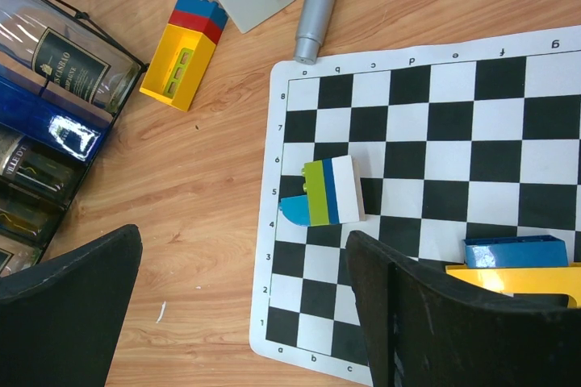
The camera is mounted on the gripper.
The gripper must shift which way to line up with the black label seen at (x=63, y=62), left or right? -> left
In the photo, does the yellow toy brick seen at (x=186, y=47) appear to the left of the hand? -> yes
Is the gripper going to be short of the black label seen at (x=63, y=62) even after moving 0.4 m in the direction it points? -> no
